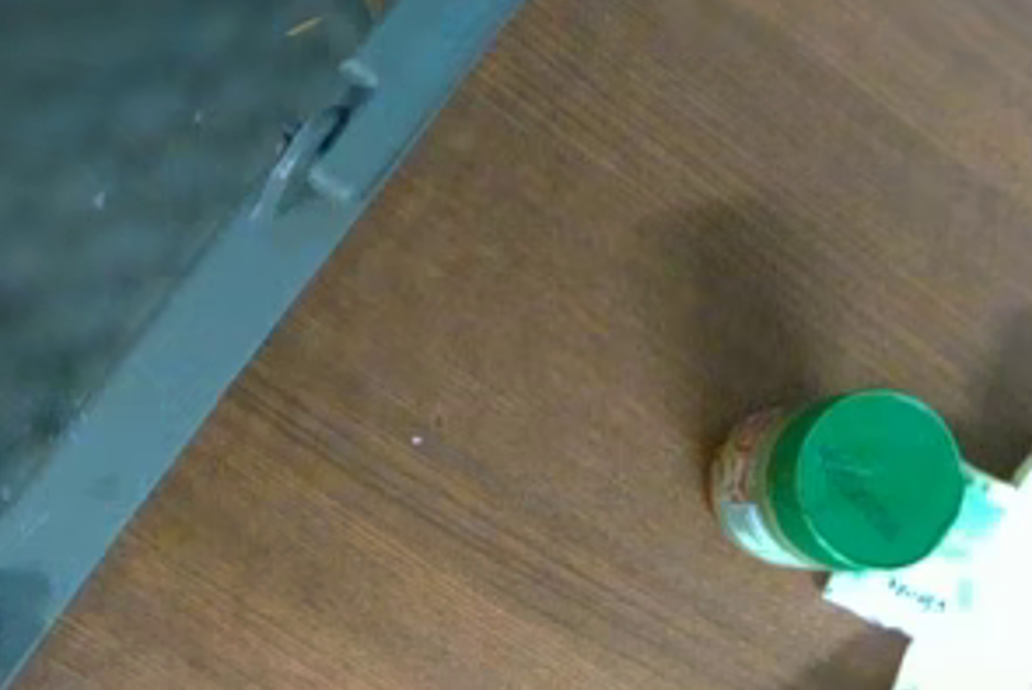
the jar width (real) = 6.0 cm.
the jar measured length = 9.5 cm.
the jar range from camera = 40.5 cm.
